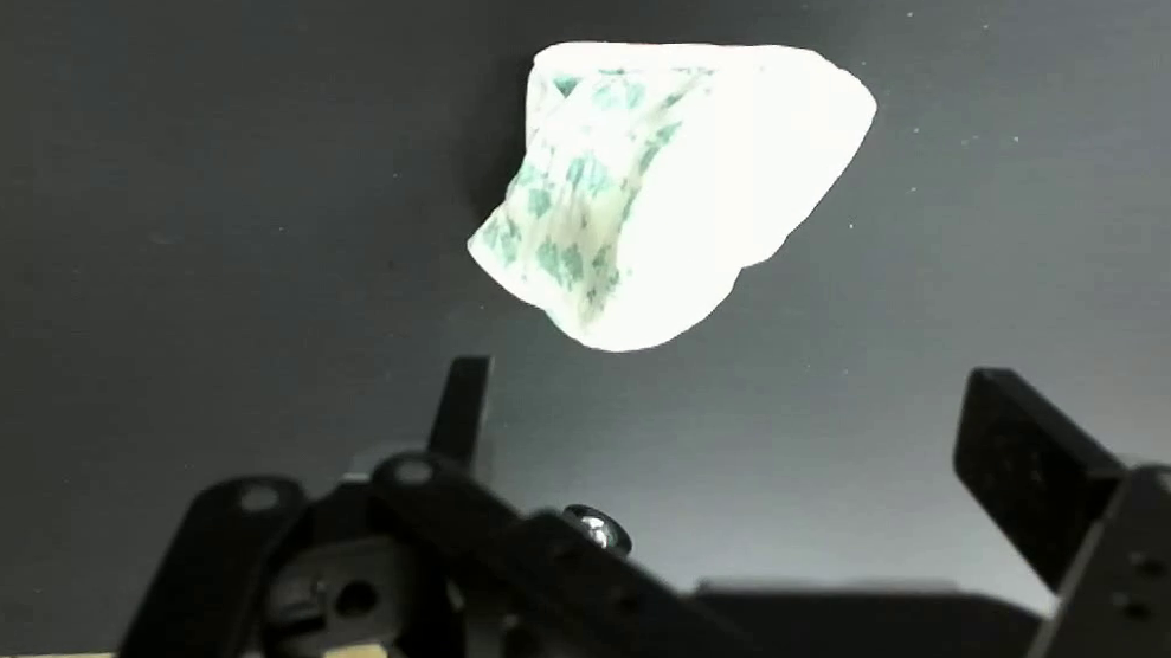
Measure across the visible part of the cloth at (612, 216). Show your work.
True span ≈ 14.5 cm
Edge pixels: (543, 310), (739, 47)
Apparent span = √((739 − 543)² + (310 − 47)²) = 328 px
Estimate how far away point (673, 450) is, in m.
0.539
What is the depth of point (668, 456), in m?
0.541
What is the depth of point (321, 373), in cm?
49.9
